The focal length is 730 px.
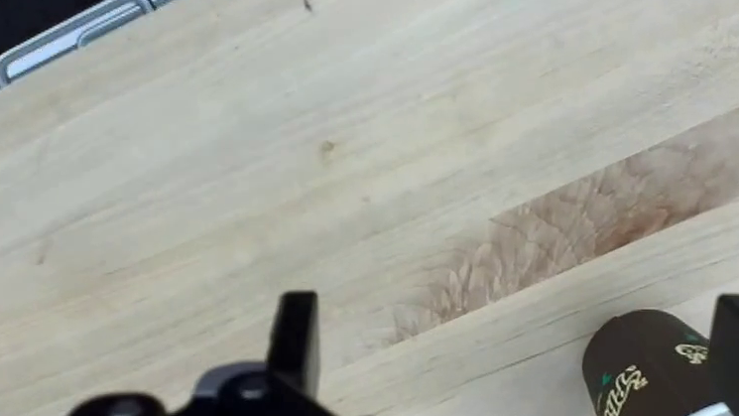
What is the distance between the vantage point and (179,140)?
339 mm

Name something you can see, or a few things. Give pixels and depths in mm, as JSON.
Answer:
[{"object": "cup", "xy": [639, 382], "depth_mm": 308}]

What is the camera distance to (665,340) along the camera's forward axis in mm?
329

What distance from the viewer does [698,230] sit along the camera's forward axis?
358mm

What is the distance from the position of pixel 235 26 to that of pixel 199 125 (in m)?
0.048

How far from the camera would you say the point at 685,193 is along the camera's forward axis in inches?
13.85

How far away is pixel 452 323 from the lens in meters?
0.370

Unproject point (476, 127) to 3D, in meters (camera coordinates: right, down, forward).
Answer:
(0.050, -0.037, 0.340)

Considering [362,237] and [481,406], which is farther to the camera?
[481,406]

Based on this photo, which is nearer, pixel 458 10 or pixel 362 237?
pixel 458 10

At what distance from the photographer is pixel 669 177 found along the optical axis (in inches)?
13.75

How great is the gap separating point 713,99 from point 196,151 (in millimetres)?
241

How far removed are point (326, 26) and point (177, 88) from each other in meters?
0.073

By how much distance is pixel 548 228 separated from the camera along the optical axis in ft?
1.168

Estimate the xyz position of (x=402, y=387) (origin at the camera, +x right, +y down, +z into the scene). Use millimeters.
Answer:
(17, 95, 380)

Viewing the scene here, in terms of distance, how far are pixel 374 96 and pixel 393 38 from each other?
0.027 meters

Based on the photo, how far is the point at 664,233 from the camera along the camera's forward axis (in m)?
0.358

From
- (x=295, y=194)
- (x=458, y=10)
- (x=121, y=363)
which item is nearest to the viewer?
(x=458, y=10)
